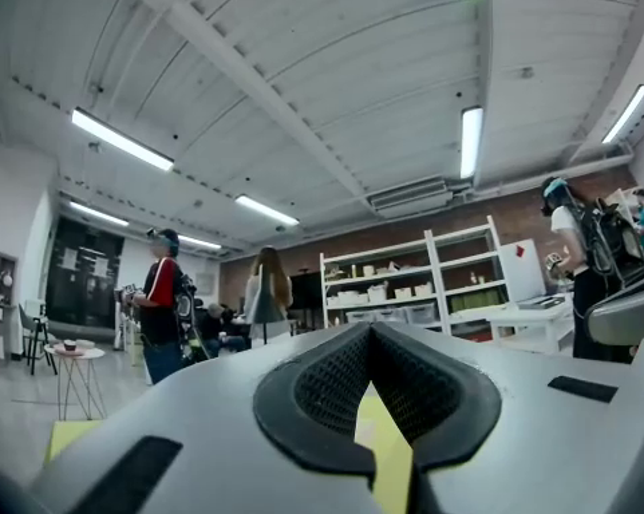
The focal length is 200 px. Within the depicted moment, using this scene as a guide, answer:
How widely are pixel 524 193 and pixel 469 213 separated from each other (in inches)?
44.02

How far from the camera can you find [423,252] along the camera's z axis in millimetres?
3151

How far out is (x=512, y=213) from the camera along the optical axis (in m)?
2.41

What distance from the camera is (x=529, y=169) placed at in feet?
6.95

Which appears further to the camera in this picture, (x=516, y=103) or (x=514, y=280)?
(x=514, y=280)

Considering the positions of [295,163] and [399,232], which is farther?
[399,232]

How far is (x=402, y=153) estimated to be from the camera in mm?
2263

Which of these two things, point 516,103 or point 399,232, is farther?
point 399,232

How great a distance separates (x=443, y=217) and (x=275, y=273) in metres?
3.00

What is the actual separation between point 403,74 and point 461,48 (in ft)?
1.83

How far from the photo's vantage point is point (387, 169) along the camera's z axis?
102.80 inches

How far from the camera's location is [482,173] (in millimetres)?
2411

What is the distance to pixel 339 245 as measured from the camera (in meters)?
4.28

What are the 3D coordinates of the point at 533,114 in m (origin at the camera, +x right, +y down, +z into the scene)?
(2.415, -1.621, 1.170)

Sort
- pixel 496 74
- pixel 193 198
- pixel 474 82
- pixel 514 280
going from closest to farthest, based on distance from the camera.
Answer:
1. pixel 496 74
2. pixel 474 82
3. pixel 514 280
4. pixel 193 198

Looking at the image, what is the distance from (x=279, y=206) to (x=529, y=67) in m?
4.10

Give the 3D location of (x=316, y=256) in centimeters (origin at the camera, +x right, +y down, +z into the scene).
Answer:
(-12.2, -1.1, 455.8)

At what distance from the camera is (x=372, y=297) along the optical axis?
10.403 feet

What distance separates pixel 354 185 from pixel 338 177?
1.506 feet

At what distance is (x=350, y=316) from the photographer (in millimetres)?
3257

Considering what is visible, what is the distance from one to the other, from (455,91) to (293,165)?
2.14 m

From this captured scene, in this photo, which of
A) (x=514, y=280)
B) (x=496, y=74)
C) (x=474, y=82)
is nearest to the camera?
(x=496, y=74)

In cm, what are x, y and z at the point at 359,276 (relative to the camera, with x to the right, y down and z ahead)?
(63.8, 34.6, 347.5)
